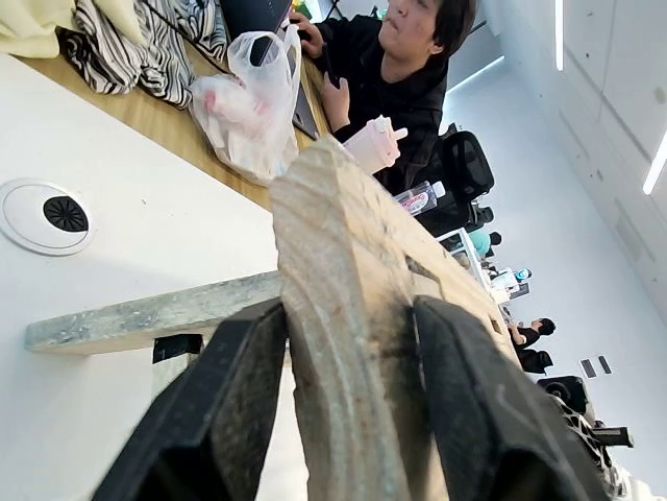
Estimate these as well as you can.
### closer one? the board at column 355, row 313 / the point at column 46, row 90
Return JSON.
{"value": "board at column 355, row 313"}

### Which of the plastic bag at column 245, row 115 and the point at column 27, row 179 is at the front, depth-wise? Return JSON.
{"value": "point at column 27, row 179"}

### What distance separates the point at column 247, row 111 from the camera, in cm? Return JSON.
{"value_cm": 40.8}

### distance camera the point at column 318, row 342
Use cm. Return JSON.
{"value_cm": 8.4}

